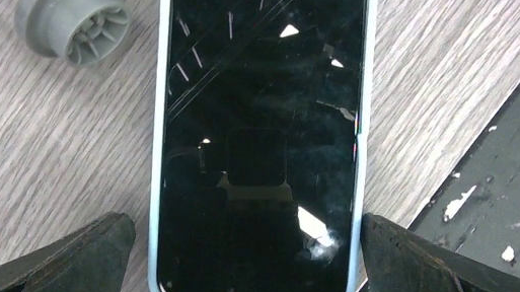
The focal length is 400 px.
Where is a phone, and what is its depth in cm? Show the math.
Position in the image: (268, 27)
Endpoints: (155, 117), (368, 129)
Size in pixels = √((368 − 155)² + (129 − 117)²) = 213 px
Physical size ≈ 7.6 cm
Depth = focal length × physical size ÷ size in pixels = 400 × 7.6 ÷ 213 = 14.3 cm
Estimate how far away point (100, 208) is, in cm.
15.3
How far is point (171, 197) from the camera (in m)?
0.142
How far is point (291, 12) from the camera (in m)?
0.140
